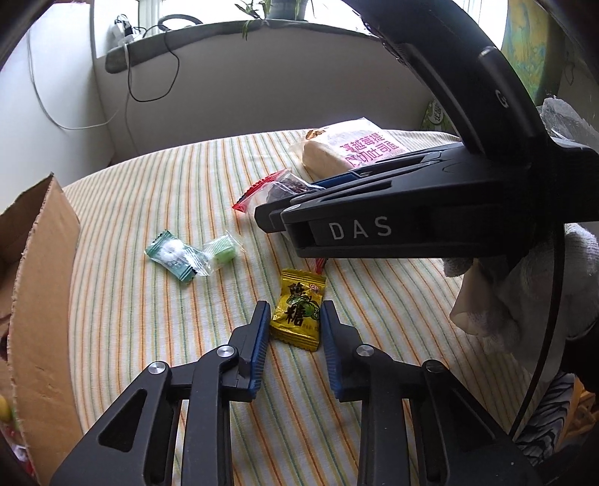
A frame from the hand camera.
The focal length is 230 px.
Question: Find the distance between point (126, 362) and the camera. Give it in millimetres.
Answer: 92

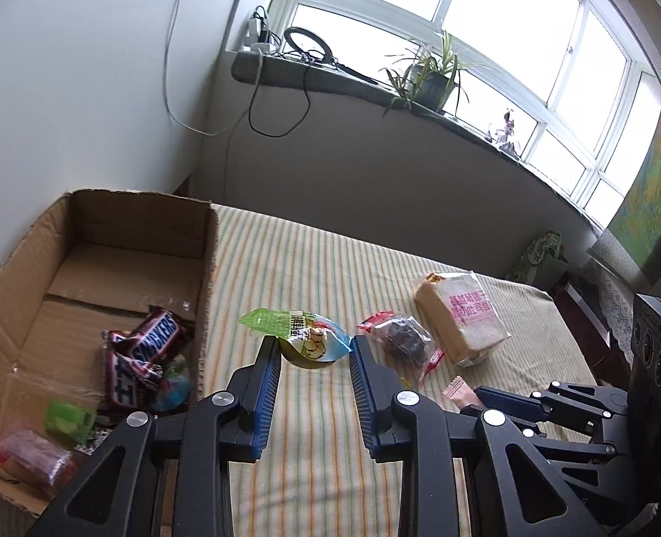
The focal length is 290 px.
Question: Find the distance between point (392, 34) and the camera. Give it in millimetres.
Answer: 1002

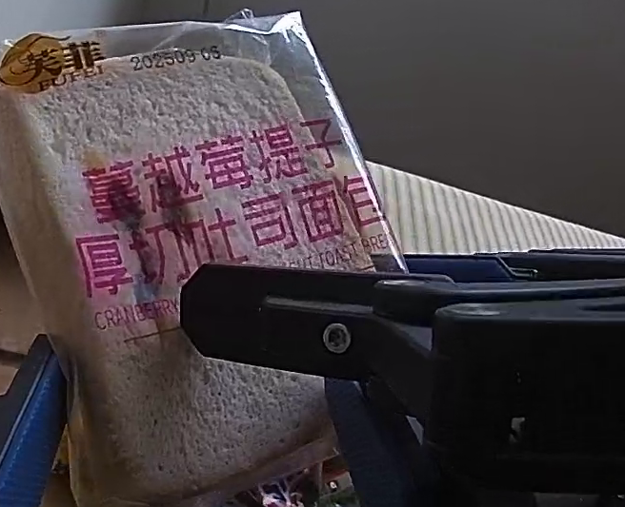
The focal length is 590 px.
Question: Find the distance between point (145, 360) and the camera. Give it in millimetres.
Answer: 107

